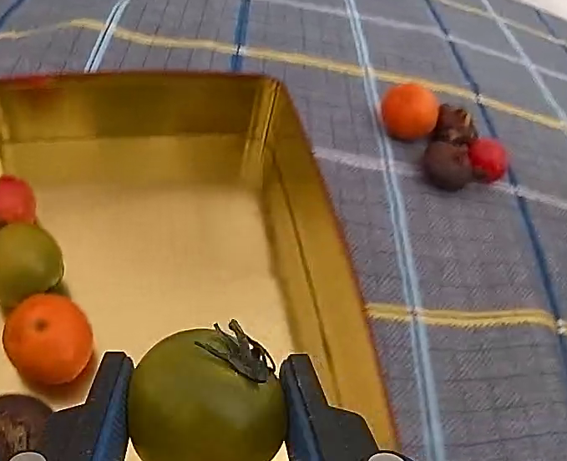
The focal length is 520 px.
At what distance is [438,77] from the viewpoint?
418 mm

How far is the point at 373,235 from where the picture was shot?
0.284 metres

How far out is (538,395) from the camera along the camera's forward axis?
233 mm

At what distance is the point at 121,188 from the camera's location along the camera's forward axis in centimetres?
26.4

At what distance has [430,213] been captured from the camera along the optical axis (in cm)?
30.5

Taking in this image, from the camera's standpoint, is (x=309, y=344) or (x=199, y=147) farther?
(x=199, y=147)

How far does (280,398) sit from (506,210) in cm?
26.8

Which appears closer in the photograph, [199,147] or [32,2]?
[199,147]

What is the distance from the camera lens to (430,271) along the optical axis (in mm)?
276

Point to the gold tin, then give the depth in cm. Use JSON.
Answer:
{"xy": [298, 178], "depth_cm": 25.6}

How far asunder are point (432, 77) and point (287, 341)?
0.944 ft

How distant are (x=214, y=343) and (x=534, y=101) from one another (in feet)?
1.452

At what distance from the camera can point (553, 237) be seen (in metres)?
0.319

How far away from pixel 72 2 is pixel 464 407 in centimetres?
42.3

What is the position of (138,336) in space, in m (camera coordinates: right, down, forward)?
(-0.063, 0.047, 0.215)

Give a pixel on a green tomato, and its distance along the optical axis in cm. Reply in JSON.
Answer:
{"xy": [206, 412], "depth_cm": 10.0}

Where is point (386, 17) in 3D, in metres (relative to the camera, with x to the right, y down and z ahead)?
(0.108, -0.210, 0.476)

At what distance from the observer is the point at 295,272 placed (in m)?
0.254

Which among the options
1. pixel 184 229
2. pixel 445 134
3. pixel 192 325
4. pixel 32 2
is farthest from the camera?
pixel 32 2
